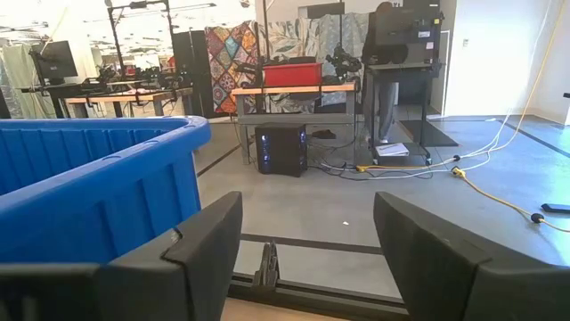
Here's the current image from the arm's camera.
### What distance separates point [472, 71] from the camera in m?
about 4.46 meters

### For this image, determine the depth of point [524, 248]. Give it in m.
about 1.67 meters

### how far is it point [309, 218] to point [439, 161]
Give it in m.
about 1.76 meters

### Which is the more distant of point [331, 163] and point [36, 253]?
point [331, 163]

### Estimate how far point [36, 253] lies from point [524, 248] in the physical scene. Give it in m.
about 2.22 meters

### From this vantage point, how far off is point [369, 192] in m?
about 2.50 meters

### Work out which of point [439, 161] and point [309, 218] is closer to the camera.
point [309, 218]

